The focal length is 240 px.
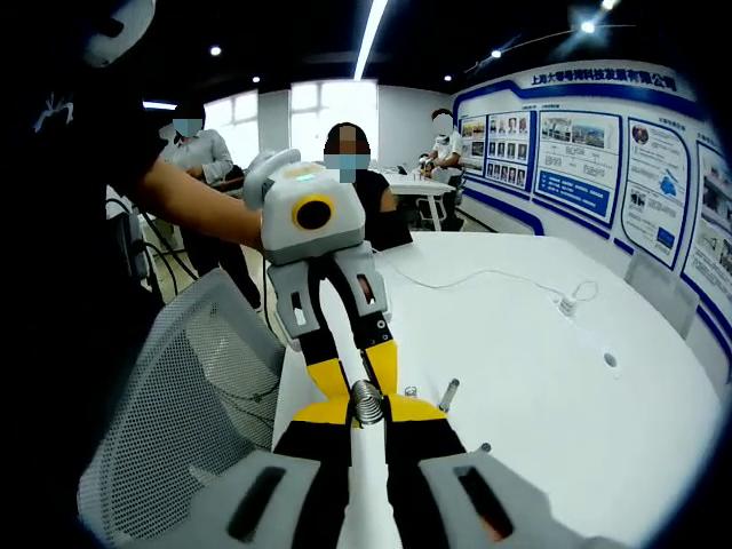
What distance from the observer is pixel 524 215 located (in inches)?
100.35

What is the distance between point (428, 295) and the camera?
19.47 inches

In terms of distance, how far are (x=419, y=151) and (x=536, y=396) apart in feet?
15.82

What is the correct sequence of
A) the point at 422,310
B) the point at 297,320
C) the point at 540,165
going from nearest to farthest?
the point at 297,320 < the point at 422,310 < the point at 540,165

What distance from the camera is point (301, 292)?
0.561 ft

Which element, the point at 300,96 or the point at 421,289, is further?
the point at 300,96

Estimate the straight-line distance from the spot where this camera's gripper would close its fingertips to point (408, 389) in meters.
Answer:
0.18

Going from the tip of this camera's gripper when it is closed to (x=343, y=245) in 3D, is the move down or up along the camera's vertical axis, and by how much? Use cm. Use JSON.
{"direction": "up", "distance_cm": 9.2}

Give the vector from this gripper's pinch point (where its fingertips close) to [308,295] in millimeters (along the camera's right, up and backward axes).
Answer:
(-49, 53, -45)

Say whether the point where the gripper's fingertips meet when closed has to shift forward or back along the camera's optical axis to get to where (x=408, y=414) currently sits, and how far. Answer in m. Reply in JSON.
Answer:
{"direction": "back", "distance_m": 0.038}

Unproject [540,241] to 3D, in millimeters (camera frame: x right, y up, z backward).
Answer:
(730, 182, -840)

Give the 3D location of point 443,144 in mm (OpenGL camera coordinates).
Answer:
(852, 1632, -2397)

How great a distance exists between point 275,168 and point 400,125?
480.5 centimetres

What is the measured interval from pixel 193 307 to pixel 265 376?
156 millimetres

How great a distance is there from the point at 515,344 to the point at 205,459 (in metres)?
0.48

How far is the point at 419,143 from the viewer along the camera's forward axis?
4067 millimetres

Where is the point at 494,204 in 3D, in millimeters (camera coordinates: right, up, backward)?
(1879, 1210, -3169)

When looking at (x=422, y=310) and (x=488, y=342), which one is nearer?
(x=488, y=342)

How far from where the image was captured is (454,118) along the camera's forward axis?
374.8cm

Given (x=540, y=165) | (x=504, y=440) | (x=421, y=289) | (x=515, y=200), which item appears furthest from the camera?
(x=515, y=200)

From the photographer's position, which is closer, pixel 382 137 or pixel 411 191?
pixel 411 191

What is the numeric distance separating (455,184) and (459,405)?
2664 mm

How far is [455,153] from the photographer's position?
225.0 centimetres

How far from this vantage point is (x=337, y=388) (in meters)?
0.14

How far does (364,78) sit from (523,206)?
3.68 meters

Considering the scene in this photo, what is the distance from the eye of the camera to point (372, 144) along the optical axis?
13.301ft

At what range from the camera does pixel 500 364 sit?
0.33 meters
